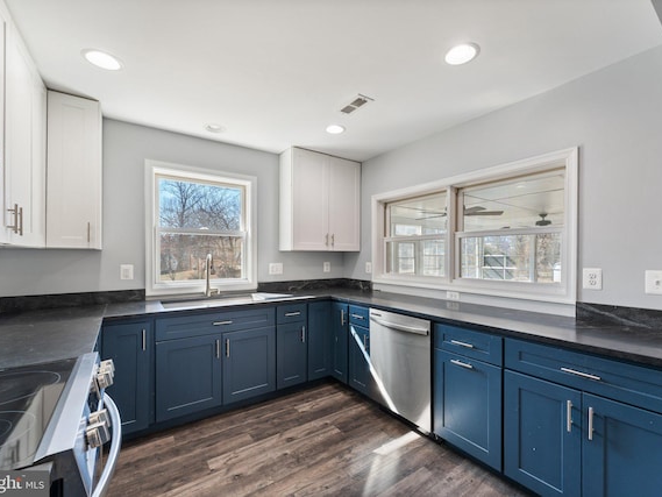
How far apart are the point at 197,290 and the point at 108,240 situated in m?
0.81

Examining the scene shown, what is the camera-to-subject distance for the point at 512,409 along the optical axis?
5.39 feet

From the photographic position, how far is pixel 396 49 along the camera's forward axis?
1658 millimetres

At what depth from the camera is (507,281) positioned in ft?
7.57

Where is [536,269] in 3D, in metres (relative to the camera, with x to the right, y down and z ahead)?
(1.50, 0.15, 2.19)

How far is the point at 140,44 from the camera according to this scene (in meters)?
1.67

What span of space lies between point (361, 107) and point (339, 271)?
6.80 feet

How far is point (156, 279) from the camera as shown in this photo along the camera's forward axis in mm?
2777

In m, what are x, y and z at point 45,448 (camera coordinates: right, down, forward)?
(-0.58, 0.41, 0.65)

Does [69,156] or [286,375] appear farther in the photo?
[286,375]

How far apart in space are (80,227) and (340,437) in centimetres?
237

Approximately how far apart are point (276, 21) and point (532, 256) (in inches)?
87.2

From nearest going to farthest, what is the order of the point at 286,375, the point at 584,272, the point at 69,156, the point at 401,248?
the point at 584,272, the point at 69,156, the point at 286,375, the point at 401,248

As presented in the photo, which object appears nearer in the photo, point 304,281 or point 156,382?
point 156,382

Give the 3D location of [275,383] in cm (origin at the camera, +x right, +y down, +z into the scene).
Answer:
(-49, 119, 274)

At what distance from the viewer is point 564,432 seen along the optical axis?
144 cm

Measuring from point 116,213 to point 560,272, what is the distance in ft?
11.2

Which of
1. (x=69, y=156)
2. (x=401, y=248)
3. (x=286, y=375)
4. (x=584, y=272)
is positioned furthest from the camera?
(x=401, y=248)

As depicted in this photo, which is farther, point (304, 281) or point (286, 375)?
point (304, 281)

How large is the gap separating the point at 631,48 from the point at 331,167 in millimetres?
2464

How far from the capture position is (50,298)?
2.35 meters

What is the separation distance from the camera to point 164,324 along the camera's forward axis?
7.41ft

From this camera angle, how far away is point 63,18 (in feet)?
4.94
